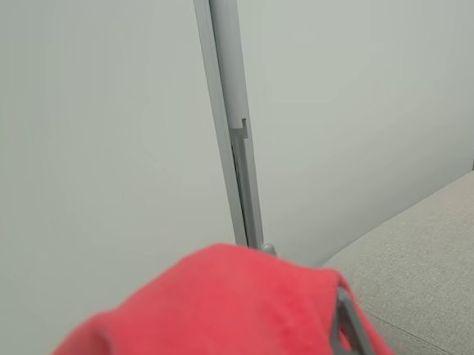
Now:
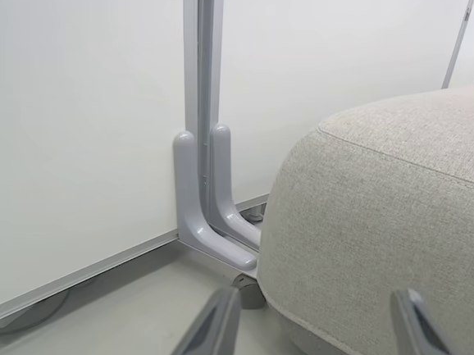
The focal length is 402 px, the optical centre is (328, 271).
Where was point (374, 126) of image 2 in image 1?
[355, 279]
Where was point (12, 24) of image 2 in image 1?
[115, 238]
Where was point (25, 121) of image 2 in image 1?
[129, 291]
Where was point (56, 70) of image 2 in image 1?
[145, 254]
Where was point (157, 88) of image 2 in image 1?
[214, 239]
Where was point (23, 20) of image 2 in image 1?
[121, 234]
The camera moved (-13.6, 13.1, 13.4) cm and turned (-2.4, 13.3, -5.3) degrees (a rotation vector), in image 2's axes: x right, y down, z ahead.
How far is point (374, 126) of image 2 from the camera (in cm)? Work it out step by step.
In image 1: (355, 279)
Lens distortion: small
Corrected for the turn = (355, 279) rotated by (2.4, -13.3, 5.3) degrees = (261, 260)
Shift in y = 260 - 126 = 134 px
Pixels from centre = 260 - 271 = -11 px
Depth = (focal length * move down - pixels from centre * move ahead) / shift = (402 * 13.1 - (-11) * 13.4) / 134 = (5266.2 - (-147.4)) / 134 = 5413.6 / 134 = 40.4 cm
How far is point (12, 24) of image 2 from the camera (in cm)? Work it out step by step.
In image 1: (115, 238)
Lens distortion: too large to triangulate
Depth ≈ 37.0 cm
